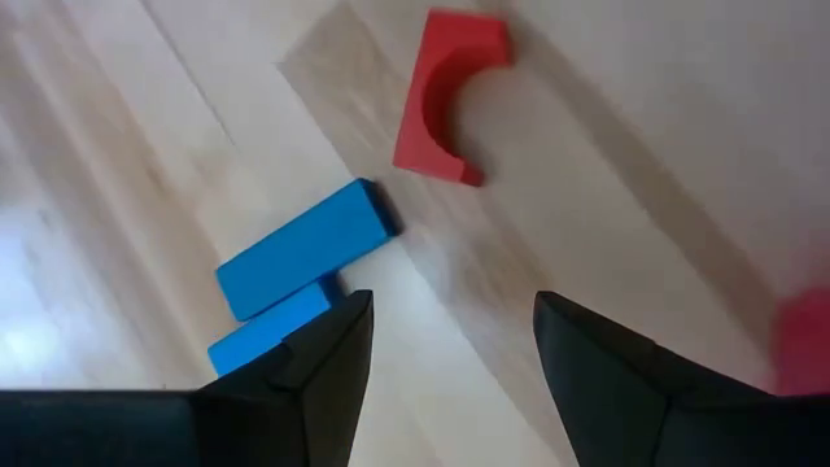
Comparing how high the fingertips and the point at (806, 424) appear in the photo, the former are higher.
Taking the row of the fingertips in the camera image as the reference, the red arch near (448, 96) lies above it.
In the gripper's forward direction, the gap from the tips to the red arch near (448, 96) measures 91mm.
